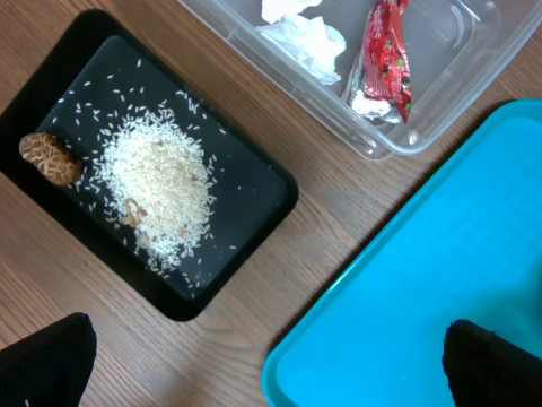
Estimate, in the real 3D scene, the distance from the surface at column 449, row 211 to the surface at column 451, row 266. About 57 mm.
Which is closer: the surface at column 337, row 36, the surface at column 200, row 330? The nearer one is the surface at column 337, row 36.
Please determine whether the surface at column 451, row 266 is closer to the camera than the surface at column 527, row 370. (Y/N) N
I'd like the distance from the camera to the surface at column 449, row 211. The surface at column 449, row 211 sits about 375 mm away.
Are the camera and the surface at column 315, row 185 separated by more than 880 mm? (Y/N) N
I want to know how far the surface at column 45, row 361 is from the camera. About 75 mm from the camera.
